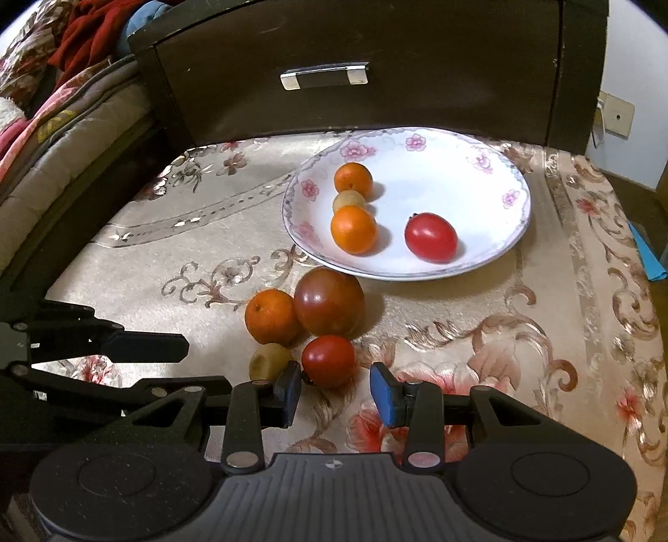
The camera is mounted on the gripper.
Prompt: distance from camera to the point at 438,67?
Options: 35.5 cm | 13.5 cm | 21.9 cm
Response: 21.9 cm

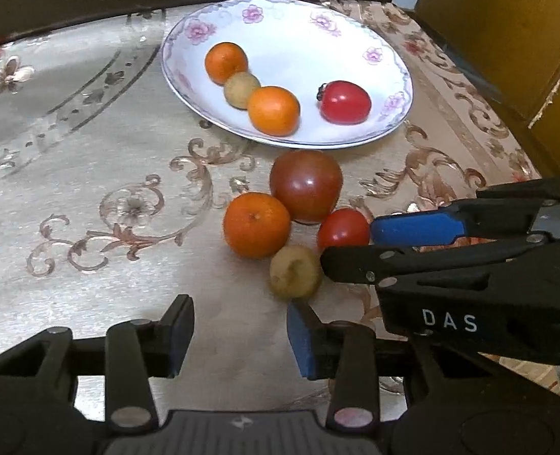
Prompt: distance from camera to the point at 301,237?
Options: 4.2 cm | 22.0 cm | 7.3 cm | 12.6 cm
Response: 22.0 cm

